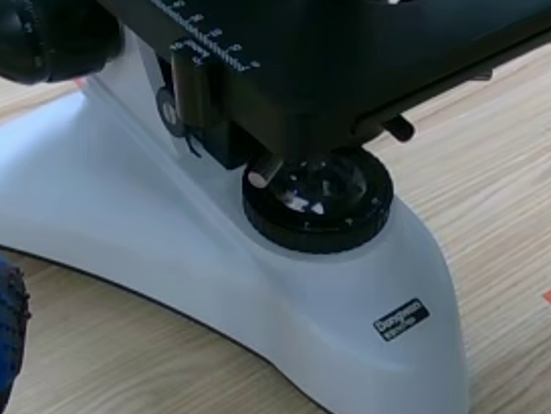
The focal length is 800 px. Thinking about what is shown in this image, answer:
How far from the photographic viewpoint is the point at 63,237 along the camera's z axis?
0.38 meters

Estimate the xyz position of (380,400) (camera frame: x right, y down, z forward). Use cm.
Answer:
(4.3, 7.9, 31.9)

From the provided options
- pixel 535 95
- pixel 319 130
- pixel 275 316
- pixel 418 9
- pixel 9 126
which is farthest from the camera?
pixel 535 95

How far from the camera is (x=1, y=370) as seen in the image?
0.11 metres

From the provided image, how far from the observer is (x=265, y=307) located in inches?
13.21

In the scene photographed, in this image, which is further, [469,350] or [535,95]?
[535,95]

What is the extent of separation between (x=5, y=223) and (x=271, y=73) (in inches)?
8.69

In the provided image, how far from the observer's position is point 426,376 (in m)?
0.32

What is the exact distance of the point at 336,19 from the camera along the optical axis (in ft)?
0.82

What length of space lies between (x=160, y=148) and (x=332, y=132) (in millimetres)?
158

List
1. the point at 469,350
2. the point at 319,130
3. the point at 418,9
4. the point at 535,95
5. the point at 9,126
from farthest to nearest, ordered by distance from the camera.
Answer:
the point at 535,95 → the point at 9,126 → the point at 469,350 → the point at 418,9 → the point at 319,130

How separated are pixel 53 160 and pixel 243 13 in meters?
0.18

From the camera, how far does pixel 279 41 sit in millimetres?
240

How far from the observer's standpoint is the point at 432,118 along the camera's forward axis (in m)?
0.52

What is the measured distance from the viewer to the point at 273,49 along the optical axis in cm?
23.8

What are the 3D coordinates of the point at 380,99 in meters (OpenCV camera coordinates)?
(0.029, -0.030, 0.227)

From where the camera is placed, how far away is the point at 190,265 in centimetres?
35.1

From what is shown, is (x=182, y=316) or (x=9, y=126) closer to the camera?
(x=182, y=316)

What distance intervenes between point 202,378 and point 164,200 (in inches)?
3.32

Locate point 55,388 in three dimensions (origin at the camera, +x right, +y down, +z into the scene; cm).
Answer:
(-10.2, 8.4, 36.1)

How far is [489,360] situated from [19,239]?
24.1cm

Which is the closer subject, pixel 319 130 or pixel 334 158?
pixel 319 130

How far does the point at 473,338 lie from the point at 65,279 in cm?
20.9
